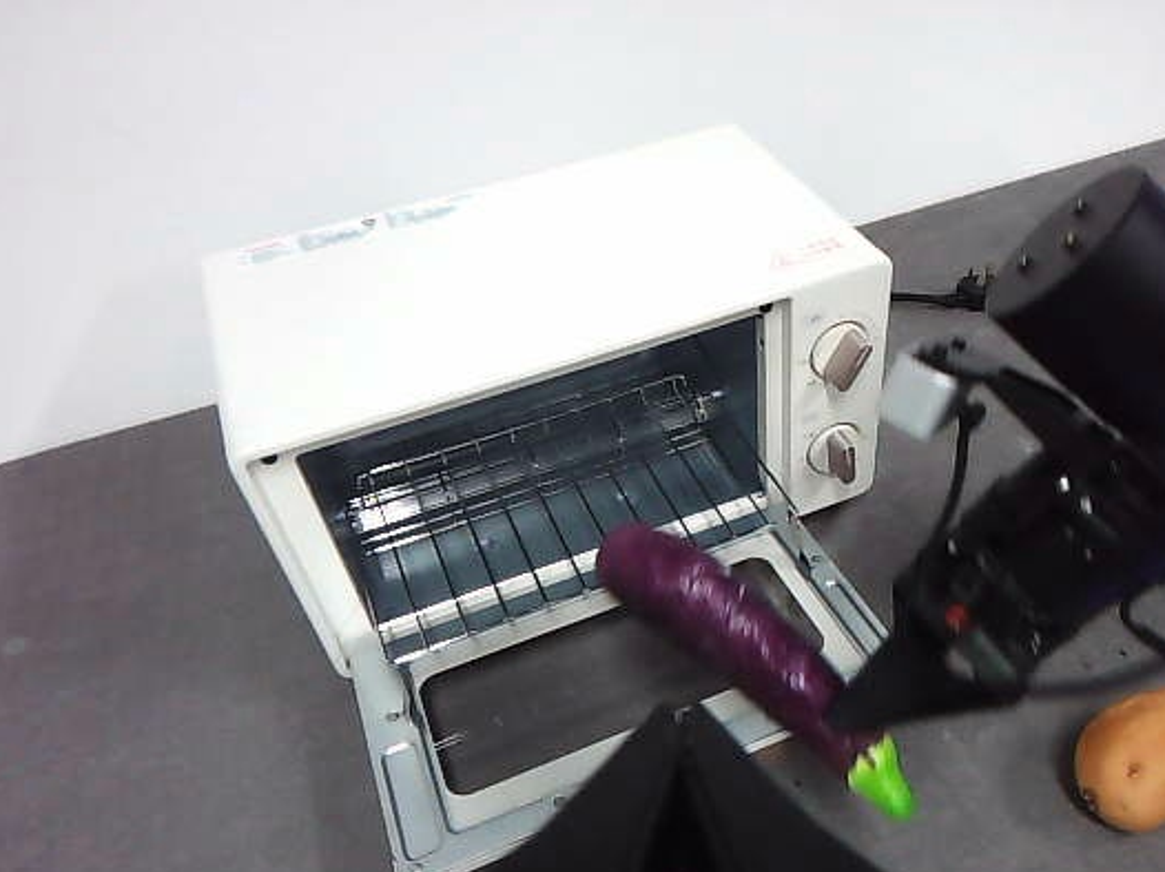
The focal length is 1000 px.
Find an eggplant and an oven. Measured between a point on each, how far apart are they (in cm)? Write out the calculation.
Eggplant: at (674, 585), depth ~ 51.1 cm
Oven: at (472, 381), depth ~ 49.8 cm
Gap in the image plane ~ 14.3 cm
Depth gap = 51.1 - 49.8 = 1.3 cm
Total distance = sqrt(gap in the image plane**2 + depth gap**2) = sqrt(14.3**2 + 1.3**2) = 14.4 cm
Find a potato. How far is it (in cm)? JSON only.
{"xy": [1161, 753], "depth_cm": 49.4}
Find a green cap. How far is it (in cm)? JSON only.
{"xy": [875, 775], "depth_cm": 47.3}
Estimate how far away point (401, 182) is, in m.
0.79
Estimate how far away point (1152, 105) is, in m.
1.01
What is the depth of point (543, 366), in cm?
50.4
